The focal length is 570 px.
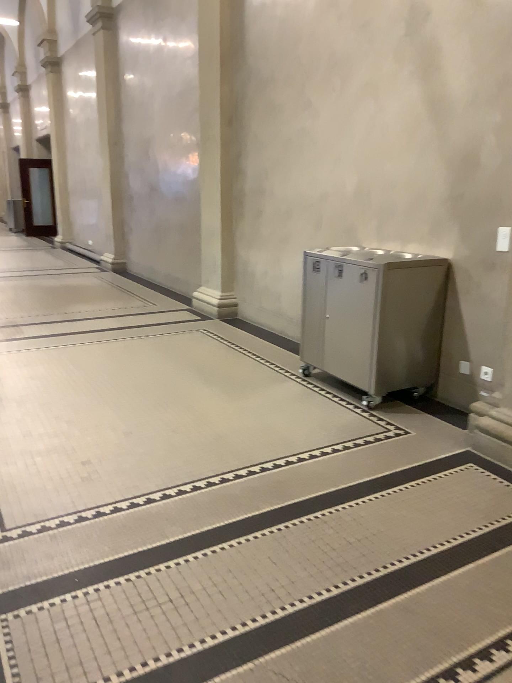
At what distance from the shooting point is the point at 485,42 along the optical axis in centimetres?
343

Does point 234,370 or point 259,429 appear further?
point 234,370

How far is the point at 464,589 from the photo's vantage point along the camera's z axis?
2.14 metres

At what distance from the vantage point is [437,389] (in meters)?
4.11

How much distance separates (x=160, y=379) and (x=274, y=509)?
2000 millimetres

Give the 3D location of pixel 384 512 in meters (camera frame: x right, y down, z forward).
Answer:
(0.60, 0.83, 2.65)

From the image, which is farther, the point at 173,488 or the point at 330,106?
the point at 330,106

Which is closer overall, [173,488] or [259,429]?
[173,488]

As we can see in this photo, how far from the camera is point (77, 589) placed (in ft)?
6.86

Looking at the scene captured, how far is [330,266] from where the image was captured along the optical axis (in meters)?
4.17

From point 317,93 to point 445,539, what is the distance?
12.5ft

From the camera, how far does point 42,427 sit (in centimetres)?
353

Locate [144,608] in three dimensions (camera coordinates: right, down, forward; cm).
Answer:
(-39, 97, 201)

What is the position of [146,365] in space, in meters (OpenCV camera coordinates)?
(-0.90, 0.26, 4.73)

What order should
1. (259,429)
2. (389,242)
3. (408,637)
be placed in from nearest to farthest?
(408,637)
(259,429)
(389,242)

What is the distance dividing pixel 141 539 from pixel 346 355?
2234 millimetres

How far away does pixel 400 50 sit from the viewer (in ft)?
13.3

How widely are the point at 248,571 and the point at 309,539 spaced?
13.4 inches

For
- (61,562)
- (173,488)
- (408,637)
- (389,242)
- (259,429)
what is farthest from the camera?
(389,242)

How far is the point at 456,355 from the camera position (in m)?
3.93

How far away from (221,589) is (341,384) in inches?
96.8

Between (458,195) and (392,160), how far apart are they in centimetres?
71

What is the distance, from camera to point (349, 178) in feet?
15.2
